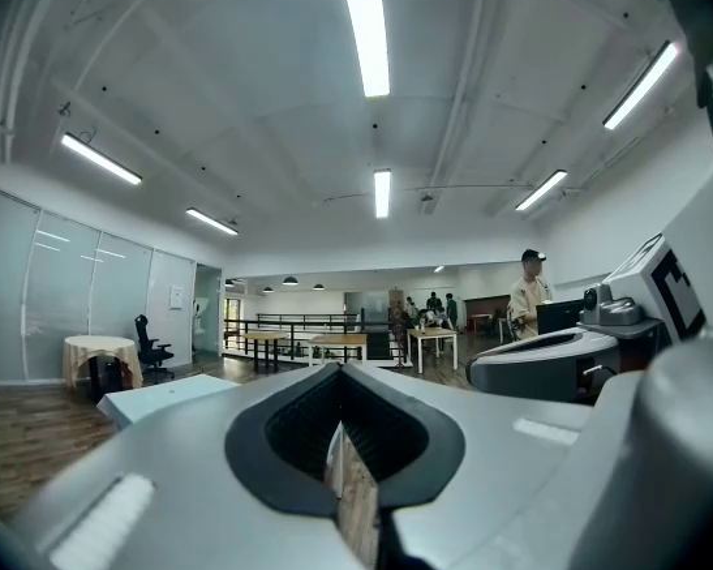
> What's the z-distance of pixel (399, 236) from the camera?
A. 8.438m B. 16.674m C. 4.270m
C.
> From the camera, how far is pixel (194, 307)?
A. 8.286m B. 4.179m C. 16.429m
B.
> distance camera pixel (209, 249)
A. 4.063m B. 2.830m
A.
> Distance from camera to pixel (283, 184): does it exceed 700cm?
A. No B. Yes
A.
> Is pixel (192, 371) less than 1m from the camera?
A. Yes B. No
B.
